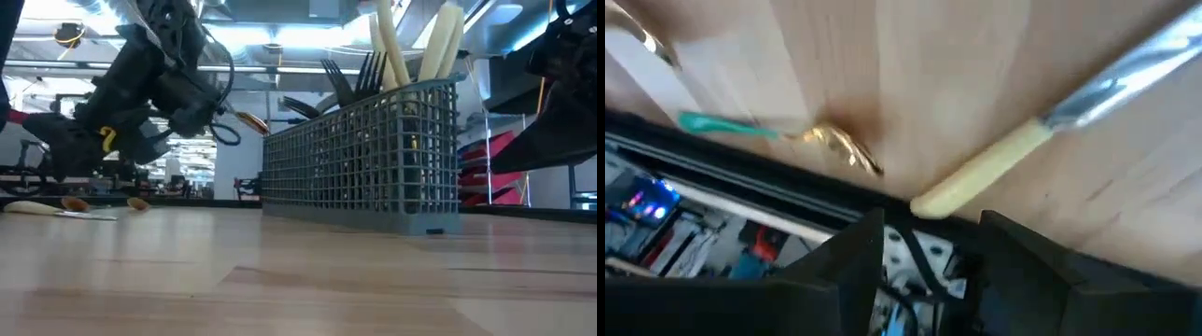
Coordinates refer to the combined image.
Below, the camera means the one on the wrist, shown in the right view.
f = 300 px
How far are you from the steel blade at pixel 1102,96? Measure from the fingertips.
3.1 inches.
